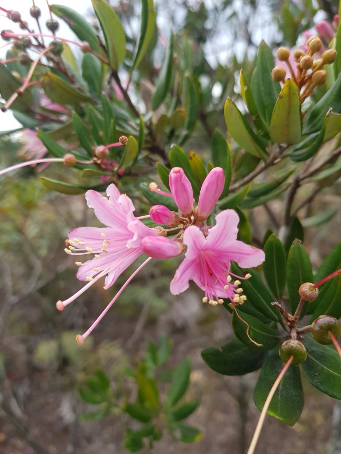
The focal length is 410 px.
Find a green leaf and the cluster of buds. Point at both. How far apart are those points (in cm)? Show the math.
Green leaf: at (264, 83), depth ≈ 12.2 cm
Cluster of buds: at (304, 66), depth ≈ 11.2 cm
Difference in the image plane ≈ 0.9 cm
Depth difference = 12.2 - 11.2 = 1.0 cm
Distance = √(difference in the image plane² + depth difference²) = √(0.9² + 1.0²) = 1.3 cm
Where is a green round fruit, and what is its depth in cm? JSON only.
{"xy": [292, 351], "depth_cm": 9.9}
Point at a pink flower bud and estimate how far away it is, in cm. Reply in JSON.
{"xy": [210, 193], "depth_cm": 10.6}
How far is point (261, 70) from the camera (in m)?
0.122
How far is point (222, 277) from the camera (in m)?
0.116
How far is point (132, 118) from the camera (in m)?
0.168
